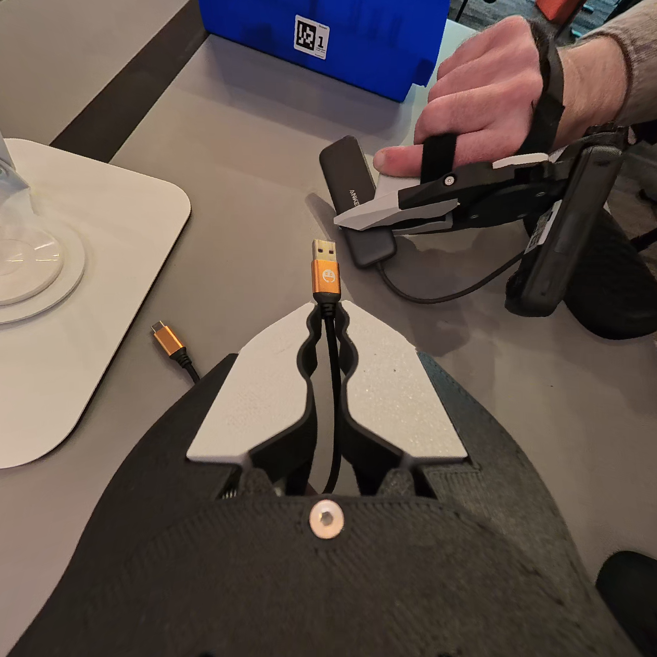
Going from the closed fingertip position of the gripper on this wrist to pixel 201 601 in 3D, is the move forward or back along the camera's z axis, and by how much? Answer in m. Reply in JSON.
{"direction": "back", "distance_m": 0.102}

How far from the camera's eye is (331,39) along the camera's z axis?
0.33m

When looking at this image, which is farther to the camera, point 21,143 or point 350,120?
point 350,120

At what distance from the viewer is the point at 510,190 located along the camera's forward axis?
0.594 feet

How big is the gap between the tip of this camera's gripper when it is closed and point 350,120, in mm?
314

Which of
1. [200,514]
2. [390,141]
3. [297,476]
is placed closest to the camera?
[200,514]

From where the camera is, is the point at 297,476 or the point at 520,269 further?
the point at 520,269

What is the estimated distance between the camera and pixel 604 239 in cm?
31.9

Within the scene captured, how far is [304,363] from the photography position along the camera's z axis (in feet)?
0.31

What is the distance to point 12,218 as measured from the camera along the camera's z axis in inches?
7.74

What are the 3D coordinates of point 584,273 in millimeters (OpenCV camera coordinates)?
(269, -58, 289)

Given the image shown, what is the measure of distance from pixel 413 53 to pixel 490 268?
0.879 feet

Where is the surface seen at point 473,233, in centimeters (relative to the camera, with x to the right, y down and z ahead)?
(16.2, -10.6, 30.7)

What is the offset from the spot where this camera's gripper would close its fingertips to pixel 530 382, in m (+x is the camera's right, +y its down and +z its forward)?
(0.180, 0.059, 0.104)

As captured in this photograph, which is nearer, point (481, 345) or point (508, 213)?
point (508, 213)

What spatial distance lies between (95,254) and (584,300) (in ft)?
1.45

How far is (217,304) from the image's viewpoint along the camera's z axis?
0.21 m

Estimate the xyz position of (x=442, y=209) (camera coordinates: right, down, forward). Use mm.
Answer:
(87, -90, 210)

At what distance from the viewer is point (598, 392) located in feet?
0.85

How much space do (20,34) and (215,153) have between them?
233 mm

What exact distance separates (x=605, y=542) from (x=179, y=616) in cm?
30.7

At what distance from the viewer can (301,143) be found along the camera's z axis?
30.3cm

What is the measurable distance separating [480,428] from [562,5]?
484.5 centimetres

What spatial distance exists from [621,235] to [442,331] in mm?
282

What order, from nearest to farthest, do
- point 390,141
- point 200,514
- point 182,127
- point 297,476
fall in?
1. point 200,514
2. point 297,476
3. point 182,127
4. point 390,141

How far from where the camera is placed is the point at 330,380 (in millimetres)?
210

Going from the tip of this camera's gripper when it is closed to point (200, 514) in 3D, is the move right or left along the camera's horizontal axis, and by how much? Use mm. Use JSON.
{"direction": "left", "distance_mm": 24}
